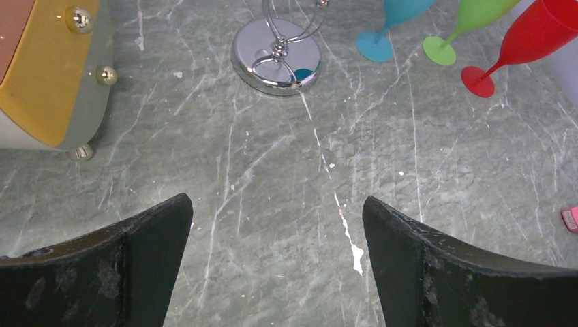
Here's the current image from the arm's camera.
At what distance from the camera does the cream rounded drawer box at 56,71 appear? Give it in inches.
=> 9.8 inches
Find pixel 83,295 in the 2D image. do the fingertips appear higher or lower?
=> higher
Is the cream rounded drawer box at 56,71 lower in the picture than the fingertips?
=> no
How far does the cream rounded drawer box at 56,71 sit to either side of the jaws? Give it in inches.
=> 7.6 inches left
